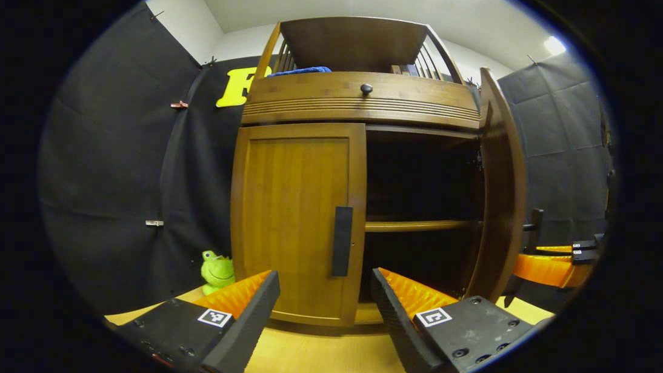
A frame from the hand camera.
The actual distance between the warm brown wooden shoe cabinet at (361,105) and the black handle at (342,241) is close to 31.1 centimetres.
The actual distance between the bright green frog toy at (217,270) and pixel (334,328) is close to 38.4 centimetres.
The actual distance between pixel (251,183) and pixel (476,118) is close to 54.8 centimetres.
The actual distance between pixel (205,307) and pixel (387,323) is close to 10.7 centimetres.
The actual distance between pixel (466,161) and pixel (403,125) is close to 21.2 centimetres.
